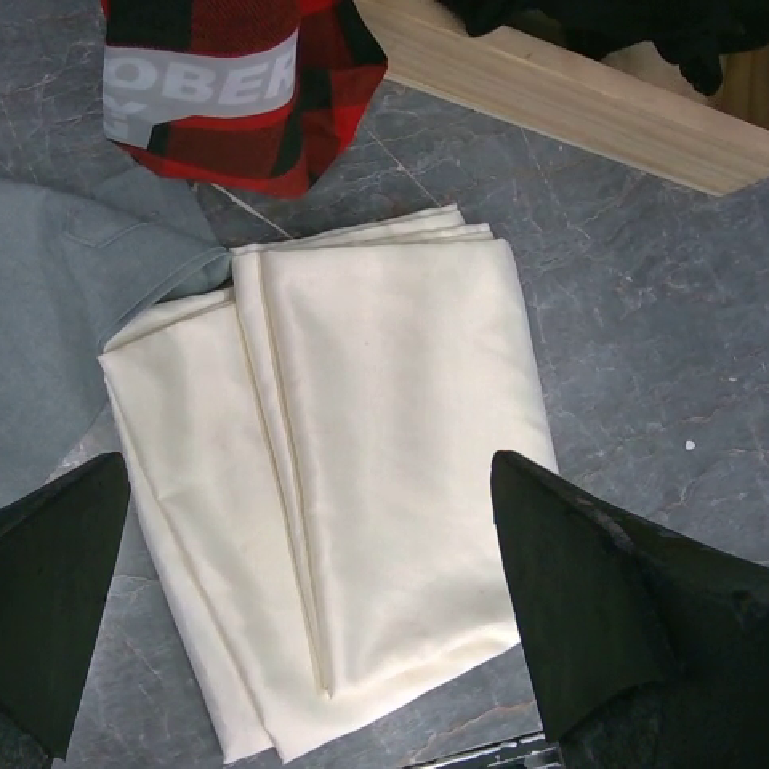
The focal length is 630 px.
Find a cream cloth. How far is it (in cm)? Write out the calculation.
Pixel: (314, 415)
Edges: (290, 244), (405, 702)
Size in pixels = √((405 − 290)² + (702 − 244)²) = 472 px
Actual size ≈ 24.6 cm
Distance from the camera = focal length × actual size / size in pixels = 630 × 24.6 / 472 = 32.8 cm
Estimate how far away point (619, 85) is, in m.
0.33
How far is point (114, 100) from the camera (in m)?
0.17
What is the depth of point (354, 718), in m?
0.32
